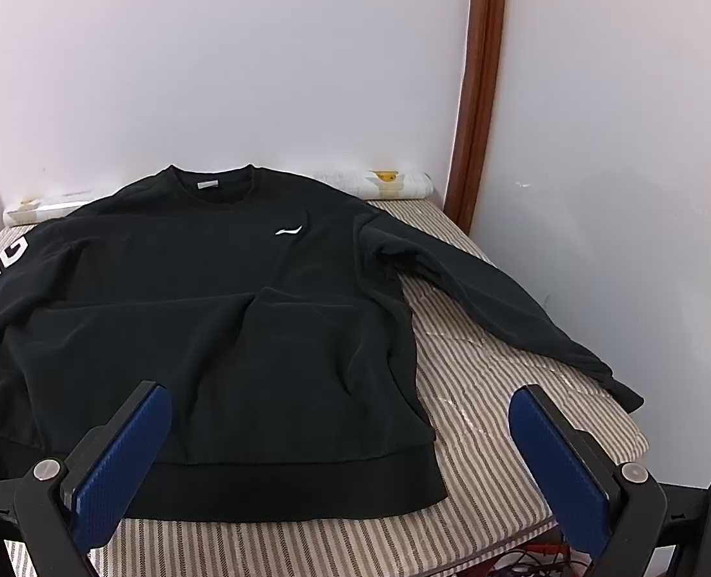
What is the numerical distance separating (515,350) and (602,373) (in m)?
0.124

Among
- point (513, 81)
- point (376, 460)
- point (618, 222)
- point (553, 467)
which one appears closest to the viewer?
point (553, 467)

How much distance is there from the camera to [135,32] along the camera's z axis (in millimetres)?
509

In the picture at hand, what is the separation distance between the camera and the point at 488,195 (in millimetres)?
841

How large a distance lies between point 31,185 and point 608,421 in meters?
1.034

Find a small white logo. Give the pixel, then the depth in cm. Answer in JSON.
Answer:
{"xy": [289, 231], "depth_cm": 63.9}

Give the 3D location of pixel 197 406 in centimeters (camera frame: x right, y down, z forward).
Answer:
(-14.1, 10.7, 32.7)

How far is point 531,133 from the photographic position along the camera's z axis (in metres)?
0.659

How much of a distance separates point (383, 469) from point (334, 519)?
0.204ft

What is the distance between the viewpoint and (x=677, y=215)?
0.394 meters

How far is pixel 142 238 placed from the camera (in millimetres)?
566

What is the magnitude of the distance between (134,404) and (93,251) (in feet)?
1.804

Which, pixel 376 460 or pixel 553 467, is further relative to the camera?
pixel 376 460

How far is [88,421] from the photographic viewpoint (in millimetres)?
285

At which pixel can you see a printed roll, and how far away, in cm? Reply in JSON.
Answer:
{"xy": [384, 184], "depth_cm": 79.2}

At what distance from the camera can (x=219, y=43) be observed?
0.577m

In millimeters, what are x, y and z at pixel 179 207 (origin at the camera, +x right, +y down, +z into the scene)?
(-310, -142, 645)

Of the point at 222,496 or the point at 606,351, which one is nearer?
the point at 222,496

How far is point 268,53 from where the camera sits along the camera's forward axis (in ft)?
2.024
